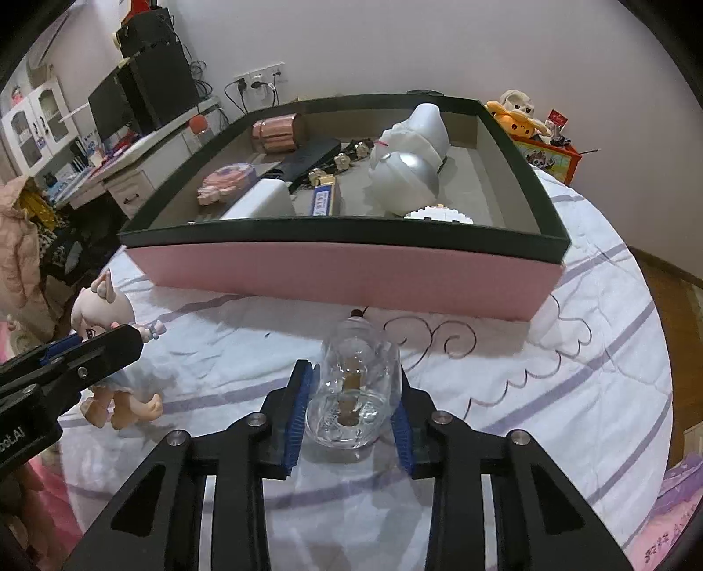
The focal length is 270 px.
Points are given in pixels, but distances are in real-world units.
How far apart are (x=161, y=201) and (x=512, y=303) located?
26.8 cm

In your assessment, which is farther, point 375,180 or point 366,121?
point 366,121

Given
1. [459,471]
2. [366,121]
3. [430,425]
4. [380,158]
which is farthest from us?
[366,121]

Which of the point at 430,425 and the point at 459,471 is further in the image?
the point at 430,425

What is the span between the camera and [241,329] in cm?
15.2

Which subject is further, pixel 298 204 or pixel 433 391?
pixel 298 204

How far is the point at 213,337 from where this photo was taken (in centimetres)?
15.2

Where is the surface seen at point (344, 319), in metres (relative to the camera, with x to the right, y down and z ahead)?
(-0.001, 0.010, 0.146)

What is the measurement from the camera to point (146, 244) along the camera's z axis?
14.5cm

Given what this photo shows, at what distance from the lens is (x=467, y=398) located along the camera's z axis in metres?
0.112

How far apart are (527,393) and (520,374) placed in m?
0.011

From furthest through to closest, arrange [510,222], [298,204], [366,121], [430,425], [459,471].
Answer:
[366,121] → [298,204] → [510,222] → [430,425] → [459,471]

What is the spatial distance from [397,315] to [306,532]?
4.70 inches

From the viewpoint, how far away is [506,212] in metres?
0.156

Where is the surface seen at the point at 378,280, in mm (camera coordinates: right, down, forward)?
(15, -10, 128)

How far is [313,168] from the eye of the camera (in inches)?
9.05

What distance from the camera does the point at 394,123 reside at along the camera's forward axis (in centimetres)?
25.0

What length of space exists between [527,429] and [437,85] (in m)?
1.078

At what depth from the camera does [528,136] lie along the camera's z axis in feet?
1.901

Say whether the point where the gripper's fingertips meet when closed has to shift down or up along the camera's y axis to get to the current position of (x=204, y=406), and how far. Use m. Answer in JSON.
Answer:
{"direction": "down", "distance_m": 0.021}

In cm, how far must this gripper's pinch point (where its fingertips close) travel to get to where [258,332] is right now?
5.9

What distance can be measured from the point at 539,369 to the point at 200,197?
0.928ft

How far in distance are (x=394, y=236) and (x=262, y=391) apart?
0.098 m

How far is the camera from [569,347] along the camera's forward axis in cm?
11.3

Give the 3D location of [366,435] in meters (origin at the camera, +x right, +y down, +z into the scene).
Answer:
(0.008, 0.054, 0.099)

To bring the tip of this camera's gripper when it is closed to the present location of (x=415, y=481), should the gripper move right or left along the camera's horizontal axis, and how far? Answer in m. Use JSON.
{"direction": "right", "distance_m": 0.029}

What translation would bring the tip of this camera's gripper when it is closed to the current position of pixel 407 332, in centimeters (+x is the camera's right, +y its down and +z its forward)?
(3.1, -2.0, 0.8)
